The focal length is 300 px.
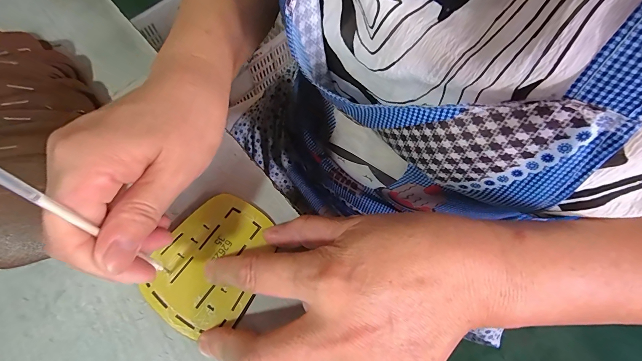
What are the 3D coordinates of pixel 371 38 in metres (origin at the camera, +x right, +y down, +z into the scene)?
(0.028, -0.079, 0.169)

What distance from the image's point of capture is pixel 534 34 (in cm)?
12.4

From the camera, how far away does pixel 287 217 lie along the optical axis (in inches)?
8.14

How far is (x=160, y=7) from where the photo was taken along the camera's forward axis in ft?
3.166

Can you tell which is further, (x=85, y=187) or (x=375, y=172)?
(x=375, y=172)

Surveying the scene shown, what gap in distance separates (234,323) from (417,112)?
0.558 feet

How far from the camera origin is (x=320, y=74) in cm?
22.0

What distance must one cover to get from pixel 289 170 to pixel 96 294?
0.849 feet

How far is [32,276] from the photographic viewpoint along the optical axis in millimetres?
198

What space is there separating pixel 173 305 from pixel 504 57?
220 millimetres

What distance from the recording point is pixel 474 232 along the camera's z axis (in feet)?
0.512

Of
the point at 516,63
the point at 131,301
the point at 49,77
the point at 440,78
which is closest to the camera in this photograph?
the point at 516,63

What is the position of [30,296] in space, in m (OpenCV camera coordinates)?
(-0.184, 0.074, 0.193)

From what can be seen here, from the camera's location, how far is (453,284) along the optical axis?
146mm

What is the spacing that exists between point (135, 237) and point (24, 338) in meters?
0.112

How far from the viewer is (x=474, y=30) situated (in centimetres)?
14.3

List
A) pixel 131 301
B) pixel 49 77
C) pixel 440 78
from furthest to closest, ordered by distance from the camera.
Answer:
pixel 49 77 → pixel 131 301 → pixel 440 78

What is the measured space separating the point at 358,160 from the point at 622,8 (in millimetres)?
188

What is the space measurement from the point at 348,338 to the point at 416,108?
0.444 feet

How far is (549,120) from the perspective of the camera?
0.140 metres

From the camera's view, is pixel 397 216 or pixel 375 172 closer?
pixel 397 216

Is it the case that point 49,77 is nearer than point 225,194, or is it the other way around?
point 225,194

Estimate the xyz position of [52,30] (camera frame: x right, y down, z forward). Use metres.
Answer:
(-0.259, -0.145, 0.293)
